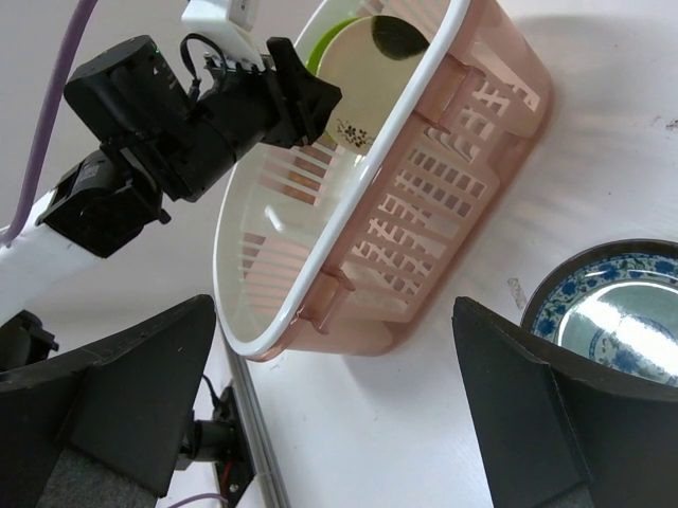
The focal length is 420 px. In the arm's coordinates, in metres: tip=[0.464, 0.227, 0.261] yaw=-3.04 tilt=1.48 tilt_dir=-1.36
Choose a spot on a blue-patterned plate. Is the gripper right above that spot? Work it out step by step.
Blue-patterned plate: pixel (614, 306)
Going straight down, the gripper lands at: (613, 400)
Offset right in the picture ≈ 0.021 m
Offset up in the picture ≈ 0.060 m
Picture right, in the arm's axes = (cos(yaw), sin(yaw)) = (cos(-3.04), sin(-3.04)) = (-0.995, -0.101)
Picture up, in the arm's axes = (-sin(yaw), cos(yaw)) = (0.101, -0.995)
Move = offset right · picture right + offset up · picture up = 0.021 · (-0.995, -0.101) + 0.060 · (0.101, -0.995) = (-0.015, -0.062) m
Target = tip + move = (0.464, 0.227) + (-0.015, -0.062) = (0.449, 0.165) m
Length of the move = √((-0.015)² + (-0.062)²) = 0.064 m
Lined up (within 0.02 m)? 0.064 ≥ 0.02, so no
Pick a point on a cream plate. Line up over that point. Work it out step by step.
Cream plate: pixel (366, 95)
Going straight down, the gripper lands at: (613, 400)
Offset right in the picture ≈ -0.119 m
Offset up in the picture ≈ 0.343 m
Picture right, in the arm's axes = (cos(yaw), sin(yaw)) = (cos(-3.04), sin(-3.04)) = (-0.995, -0.101)
Picture up, in the arm's axes = (-sin(yaw), cos(yaw)) = (0.101, -0.995)
Move = offset right · picture right + offset up · picture up = -0.119 · (-0.995, -0.101) + 0.343 · (0.101, -0.995) = (0.153, -0.329) m
Target = tip + move = (0.464, 0.227) + (0.153, -0.329) = (0.617, -0.102) m
Length of the move = √(0.153² + (-0.329)²) = 0.363 m
Lined up before the move (within 0.02 m)? 0.363 ≥ 0.02, so no
